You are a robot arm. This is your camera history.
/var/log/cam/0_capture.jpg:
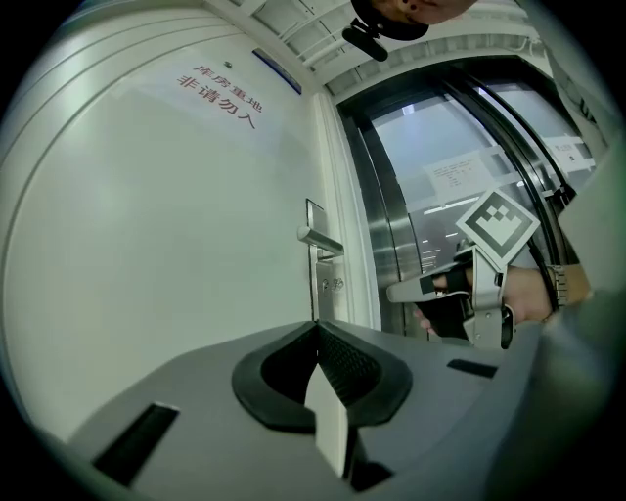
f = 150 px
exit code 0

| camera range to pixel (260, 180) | 24.0 cm |
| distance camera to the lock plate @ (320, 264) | 30.8 cm |
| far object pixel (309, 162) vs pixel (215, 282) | pixel (309, 162) |
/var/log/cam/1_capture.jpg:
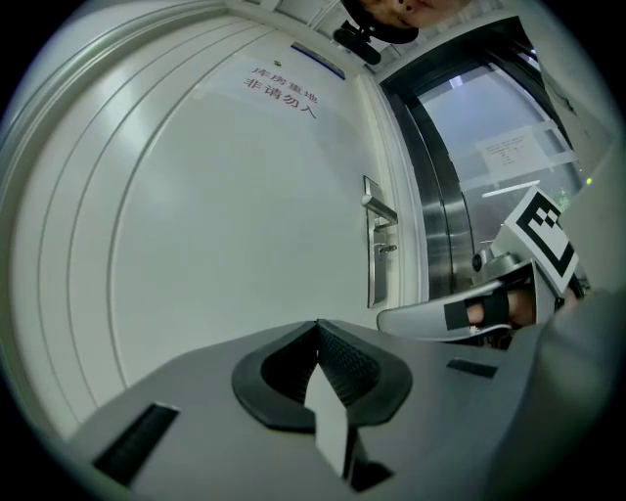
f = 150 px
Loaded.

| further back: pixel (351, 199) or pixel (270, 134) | pixel (351, 199) |
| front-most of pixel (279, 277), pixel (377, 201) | pixel (279, 277) |
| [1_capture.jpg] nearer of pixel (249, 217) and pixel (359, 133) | pixel (249, 217) |
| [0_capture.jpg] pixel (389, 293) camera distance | 18.6 cm |
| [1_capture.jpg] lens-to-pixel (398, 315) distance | 10.0 cm |
